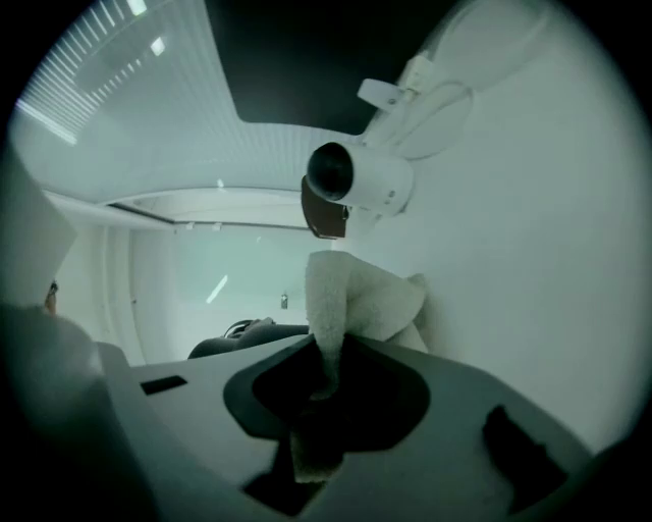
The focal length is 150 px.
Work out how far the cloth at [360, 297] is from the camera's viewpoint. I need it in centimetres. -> 10.5
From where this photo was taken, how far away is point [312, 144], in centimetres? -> 33.3
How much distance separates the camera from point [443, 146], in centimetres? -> 10.3
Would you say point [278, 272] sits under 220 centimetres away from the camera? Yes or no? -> Yes.
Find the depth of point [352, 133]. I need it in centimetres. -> 24.7
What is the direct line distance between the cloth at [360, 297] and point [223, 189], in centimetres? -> 75.9
